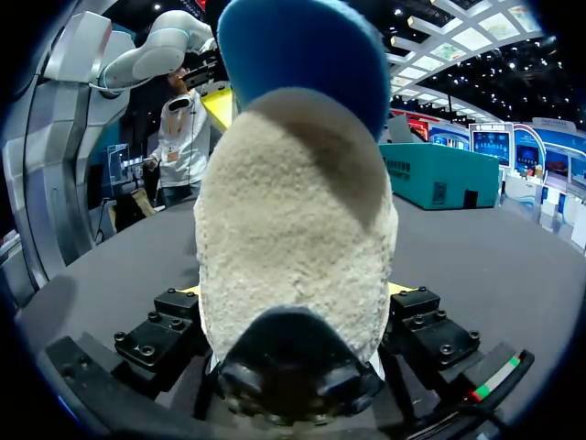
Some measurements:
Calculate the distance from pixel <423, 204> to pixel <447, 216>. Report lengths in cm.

6.3cm

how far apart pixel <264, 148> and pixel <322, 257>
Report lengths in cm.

3.5cm

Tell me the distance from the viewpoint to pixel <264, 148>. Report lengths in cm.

5.5cm

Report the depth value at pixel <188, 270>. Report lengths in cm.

17.8cm

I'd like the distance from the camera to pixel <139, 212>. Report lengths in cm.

143.9cm

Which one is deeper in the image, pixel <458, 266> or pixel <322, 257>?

Pixel <458, 266>

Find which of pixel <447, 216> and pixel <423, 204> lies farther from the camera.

Pixel <423, 204>

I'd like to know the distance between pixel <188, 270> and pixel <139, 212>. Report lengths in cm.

190.2cm

